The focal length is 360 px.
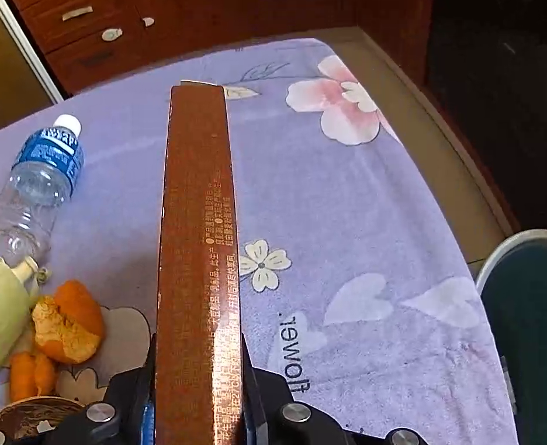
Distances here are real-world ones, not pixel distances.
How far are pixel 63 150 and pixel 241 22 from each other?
1176mm

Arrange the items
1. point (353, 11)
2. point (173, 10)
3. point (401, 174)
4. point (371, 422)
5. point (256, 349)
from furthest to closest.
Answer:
point (353, 11), point (173, 10), point (401, 174), point (256, 349), point (371, 422)

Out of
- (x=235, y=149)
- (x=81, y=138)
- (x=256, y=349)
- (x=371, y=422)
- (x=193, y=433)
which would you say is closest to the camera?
(x=193, y=433)

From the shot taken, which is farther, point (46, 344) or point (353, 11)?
point (353, 11)

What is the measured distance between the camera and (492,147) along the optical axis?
2.417 feet

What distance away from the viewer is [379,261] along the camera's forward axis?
0.236m

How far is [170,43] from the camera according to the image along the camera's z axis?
4.009 feet

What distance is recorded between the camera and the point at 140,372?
86 millimetres

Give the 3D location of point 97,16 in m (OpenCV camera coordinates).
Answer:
(-0.589, -0.779, 1.044)

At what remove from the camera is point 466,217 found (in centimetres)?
82.1

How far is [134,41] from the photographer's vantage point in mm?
1173

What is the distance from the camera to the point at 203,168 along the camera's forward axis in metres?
0.123

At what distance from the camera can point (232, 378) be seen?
0.083m

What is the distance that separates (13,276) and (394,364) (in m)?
0.269

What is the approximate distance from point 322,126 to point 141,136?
18.0 cm

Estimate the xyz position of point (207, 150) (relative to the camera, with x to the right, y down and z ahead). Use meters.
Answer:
(-0.024, -0.027, 0.129)

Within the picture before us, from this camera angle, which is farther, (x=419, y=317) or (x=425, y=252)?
(x=425, y=252)

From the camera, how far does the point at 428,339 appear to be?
7.92 inches

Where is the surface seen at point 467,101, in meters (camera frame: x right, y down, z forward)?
(0.510, -0.312, 0.793)

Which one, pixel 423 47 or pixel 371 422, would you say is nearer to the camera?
pixel 371 422

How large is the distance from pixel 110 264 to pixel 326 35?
53.84 inches

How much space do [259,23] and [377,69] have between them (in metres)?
0.470

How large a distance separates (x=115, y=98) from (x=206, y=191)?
35.7 centimetres
